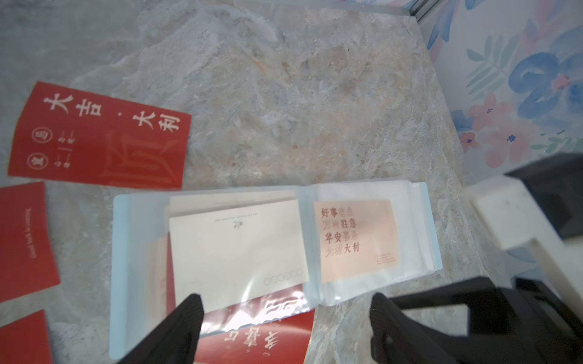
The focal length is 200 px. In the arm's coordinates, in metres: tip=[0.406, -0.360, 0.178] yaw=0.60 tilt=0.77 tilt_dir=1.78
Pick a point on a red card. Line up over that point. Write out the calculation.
Red card: pixel (261, 340)
Where the gripper would land: (242, 264)
Offset right in the picture ≈ 0.028 m
Offset up in the picture ≈ -0.081 m
Picture right, in the arm's axes = (cos(yaw), sin(yaw)) = (cos(0.60), sin(0.60)) = (0.825, 0.565)
Picture up, in the arm's axes = (-sin(yaw), cos(yaw)) = (-0.565, 0.825)
Move = offset right × picture right + offset up × picture up = 0.028 × (0.825, 0.565) + (-0.081) × (-0.565, 0.825) = (0.069, -0.051) m
New position = tip + move = (0.406, -0.360) + (0.069, -0.051) = (0.475, -0.411) m
Length of the move = √(0.069² + (-0.051)²) = 0.086 m
Lined up before moving (within 0.02 m)? 0.086 ≥ 0.02, so no
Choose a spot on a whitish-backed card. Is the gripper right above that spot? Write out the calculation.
Whitish-backed card: pixel (236, 251)
Where the gripper would land: (242, 264)
Offset right in the picture ≈ -0.007 m
Offset up in the picture ≈ 0.012 m
Picture right, in the arm's axes = (cos(yaw), sin(yaw)) = (cos(0.60), sin(0.60)) = (0.825, 0.565)
Picture up, in the arm's axes = (-sin(yaw), cos(yaw)) = (-0.565, 0.825)
Move = offset right × picture right + offset up × picture up = -0.007 × (0.825, 0.565) + 0.012 × (-0.565, 0.825) = (-0.013, 0.006) m
New position = tip + move = (0.406, -0.360) + (-0.013, 0.006) = (0.393, -0.354) m
Length of the move = √((-0.013)² + 0.006²) = 0.014 m
Lined up (within 0.02 m)? 0.014 < 0.02, so yes
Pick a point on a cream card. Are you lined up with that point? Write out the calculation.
Cream card: pixel (356, 240)
Where the gripper would land: (242, 264)
Offset right in the picture ≈ 0.155 m
Offset up in the picture ≈ 0.023 m
Picture right, in the arm's axes = (cos(yaw), sin(yaw)) = (cos(0.60), sin(0.60)) = (0.825, 0.565)
Picture up, in the arm's axes = (-sin(yaw), cos(yaw)) = (-0.565, 0.825)
Move = offset right × picture right + offset up × picture up = 0.155 × (0.825, 0.565) + 0.023 × (-0.565, 0.825) = (0.115, 0.107) m
New position = tip + move = (0.406, -0.360) + (0.115, 0.107) = (0.521, -0.253) m
Length of the move = √(0.115² + 0.107²) = 0.157 m
Lined up (within 0.02 m)? 0.157 ≥ 0.02, so no
